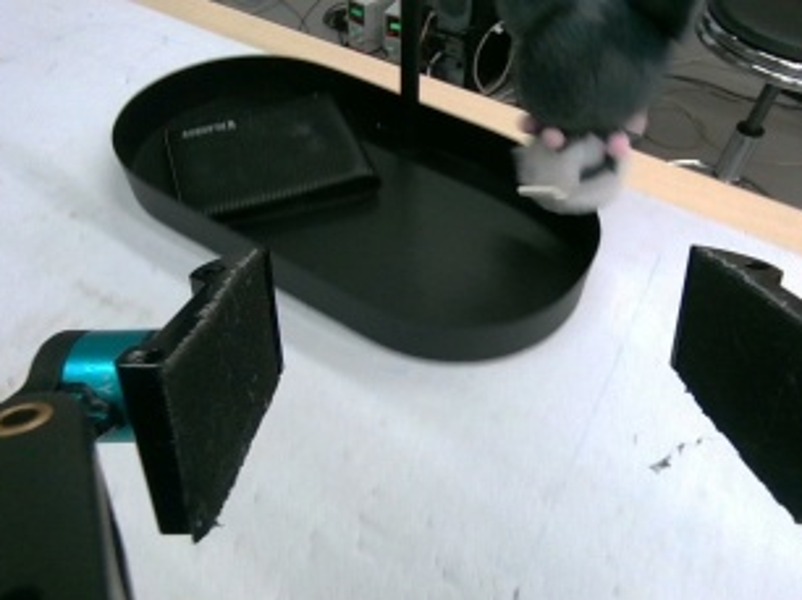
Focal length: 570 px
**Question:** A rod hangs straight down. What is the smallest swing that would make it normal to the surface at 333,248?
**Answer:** 0 deg

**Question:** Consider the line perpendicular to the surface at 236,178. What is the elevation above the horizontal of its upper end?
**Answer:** 87 deg

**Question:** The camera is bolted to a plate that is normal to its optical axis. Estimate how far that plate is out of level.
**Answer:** 41 deg

